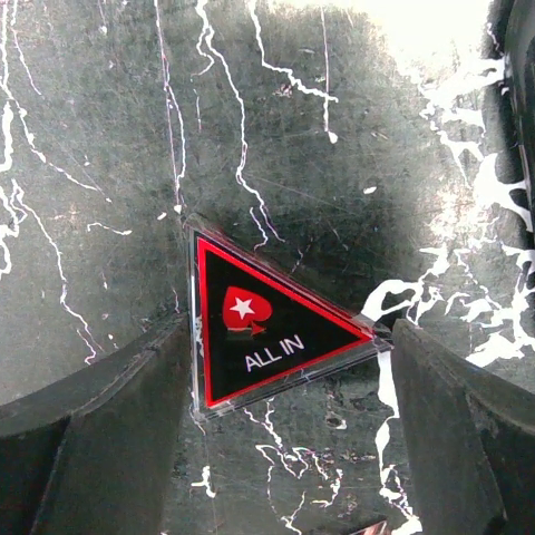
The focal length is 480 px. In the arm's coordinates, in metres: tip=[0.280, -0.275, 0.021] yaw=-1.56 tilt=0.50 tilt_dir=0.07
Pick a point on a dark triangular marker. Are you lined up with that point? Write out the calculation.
Dark triangular marker: at (278, 337)
Spot straight below the gripper: (290, 329)
Error right in the image ~ -0.003 m
Error up in the image ~ -0.001 m
Image right, in the arm's axes = (cos(yaw), sin(yaw)) = (cos(-1.56), sin(-1.56)) = (0.011, -1.000)
Image up, in the arm's axes = (-sin(yaw), cos(yaw)) = (1.000, 0.011)
Move = error right * image right + error up * image up = -0.003 * (0.011, -1.000) + (-0.001) * (1.000, 0.011) = (-0.001, 0.003) m
New position = tip + move = (0.280, -0.275) + (-0.001, 0.003) = (0.279, -0.272) m
Length of the move = sqrt((-0.001)**2 + 0.003**2) = 0.003 m
Lined up (within 0.02 m)? 0.003 < 0.02, so yes
